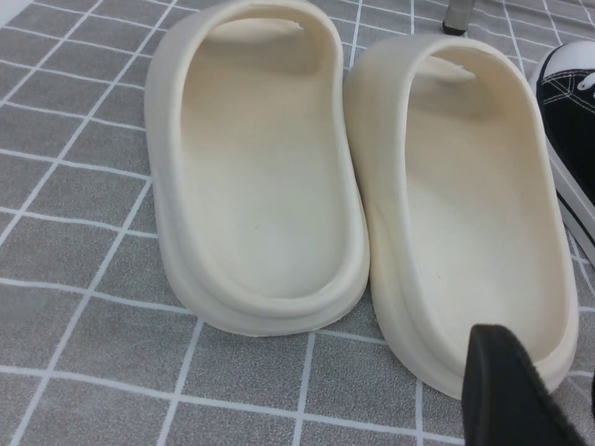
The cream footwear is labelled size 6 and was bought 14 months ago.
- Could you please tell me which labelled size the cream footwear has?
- The cream footwear is labelled size 6.
- what is distance of pixel column 239, row 360 to the camera
I need it in inches. Answer in a sentence.
- Seen from the camera, pixel column 239, row 360 lies at a depth of 9.0 in.
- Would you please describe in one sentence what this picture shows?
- A pair of cream slip-on shoes sits side by side on a grey tiled floor, with part of a black and white shoe at the right and a dark gripper finger at the lower right.
- What's the camera's distance to the cream slide at column 467, row 205? I need it in inches. Answer in a sentence.
- The depth of the cream slide at column 467, row 205 is 11.4 in.
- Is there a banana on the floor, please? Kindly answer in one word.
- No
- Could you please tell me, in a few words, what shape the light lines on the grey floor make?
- A grid of rectangles
